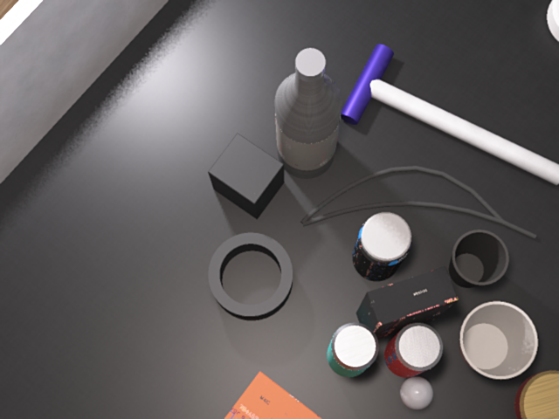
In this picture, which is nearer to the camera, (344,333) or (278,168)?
(344,333)

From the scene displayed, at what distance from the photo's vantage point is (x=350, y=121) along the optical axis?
1.223 meters

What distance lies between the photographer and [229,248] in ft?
3.760

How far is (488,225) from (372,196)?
15.3 centimetres

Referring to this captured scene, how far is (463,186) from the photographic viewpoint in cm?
120.4

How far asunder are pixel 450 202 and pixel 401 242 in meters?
0.181

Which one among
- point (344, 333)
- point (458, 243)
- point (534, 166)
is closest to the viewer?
point (344, 333)

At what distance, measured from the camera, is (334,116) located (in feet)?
3.382

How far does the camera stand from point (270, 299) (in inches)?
44.50

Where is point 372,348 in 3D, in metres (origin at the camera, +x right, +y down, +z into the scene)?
(0.103, 0.154, 1.030)

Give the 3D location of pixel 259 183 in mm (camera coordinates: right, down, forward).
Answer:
(-24, -31, 1126)

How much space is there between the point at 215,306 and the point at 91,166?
24.9 centimetres

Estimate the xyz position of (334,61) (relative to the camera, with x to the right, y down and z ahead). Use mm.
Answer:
(75, -200, 1253)

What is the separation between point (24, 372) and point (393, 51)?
63.7 cm

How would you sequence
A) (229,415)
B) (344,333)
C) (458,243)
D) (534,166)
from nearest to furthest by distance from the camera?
(229,415) < (344,333) < (458,243) < (534,166)

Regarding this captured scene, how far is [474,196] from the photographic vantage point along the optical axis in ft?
3.946

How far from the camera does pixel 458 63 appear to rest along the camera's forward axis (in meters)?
1.250

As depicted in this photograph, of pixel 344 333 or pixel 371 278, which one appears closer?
pixel 344 333

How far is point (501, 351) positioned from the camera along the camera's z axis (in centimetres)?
115.5

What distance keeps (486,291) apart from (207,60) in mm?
479

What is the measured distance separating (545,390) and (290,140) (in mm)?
427

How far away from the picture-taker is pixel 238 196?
114.4 centimetres

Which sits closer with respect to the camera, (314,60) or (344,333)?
(314,60)
